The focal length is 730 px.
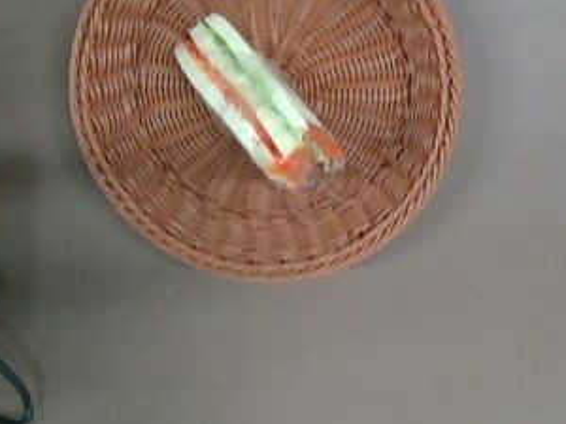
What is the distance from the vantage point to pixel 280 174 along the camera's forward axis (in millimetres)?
500

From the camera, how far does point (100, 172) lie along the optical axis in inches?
22.73

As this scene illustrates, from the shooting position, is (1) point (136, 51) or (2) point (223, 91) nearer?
(2) point (223, 91)

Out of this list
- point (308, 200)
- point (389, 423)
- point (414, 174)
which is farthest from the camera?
point (389, 423)

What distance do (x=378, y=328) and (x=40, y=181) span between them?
31.2cm

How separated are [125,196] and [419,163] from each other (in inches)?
8.96

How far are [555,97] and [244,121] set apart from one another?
26.4 centimetres

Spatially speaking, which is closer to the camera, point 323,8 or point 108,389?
point 323,8

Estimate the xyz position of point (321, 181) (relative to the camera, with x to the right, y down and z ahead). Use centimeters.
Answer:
(3.3, -2.5, 60.4)

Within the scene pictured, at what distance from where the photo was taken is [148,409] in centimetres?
68.9

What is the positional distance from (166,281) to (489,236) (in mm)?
281

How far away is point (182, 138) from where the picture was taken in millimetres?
605

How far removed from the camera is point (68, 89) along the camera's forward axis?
0.617 meters

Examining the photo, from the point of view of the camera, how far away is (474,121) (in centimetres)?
59.2

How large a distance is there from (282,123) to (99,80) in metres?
0.163

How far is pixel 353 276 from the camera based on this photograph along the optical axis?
63.8cm

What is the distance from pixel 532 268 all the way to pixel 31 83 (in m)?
0.448

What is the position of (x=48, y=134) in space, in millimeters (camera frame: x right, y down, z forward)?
(-191, -65, 629)

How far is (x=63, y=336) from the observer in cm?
67.7

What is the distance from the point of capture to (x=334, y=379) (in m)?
0.666

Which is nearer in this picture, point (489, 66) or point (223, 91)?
point (223, 91)

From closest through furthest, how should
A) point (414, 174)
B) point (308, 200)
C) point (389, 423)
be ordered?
point (414, 174)
point (308, 200)
point (389, 423)

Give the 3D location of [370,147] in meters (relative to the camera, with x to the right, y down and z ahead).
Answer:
(0.072, -0.053, 0.592)
